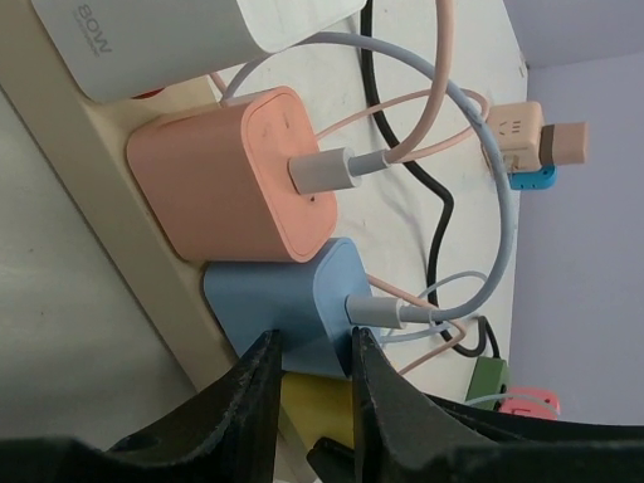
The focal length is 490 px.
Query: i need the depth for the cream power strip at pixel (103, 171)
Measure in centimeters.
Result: 13.5
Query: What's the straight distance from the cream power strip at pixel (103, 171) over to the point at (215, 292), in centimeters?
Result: 4.5
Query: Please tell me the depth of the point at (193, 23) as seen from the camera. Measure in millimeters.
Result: 98
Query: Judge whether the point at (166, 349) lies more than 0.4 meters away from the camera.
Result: No
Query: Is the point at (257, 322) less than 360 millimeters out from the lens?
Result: Yes
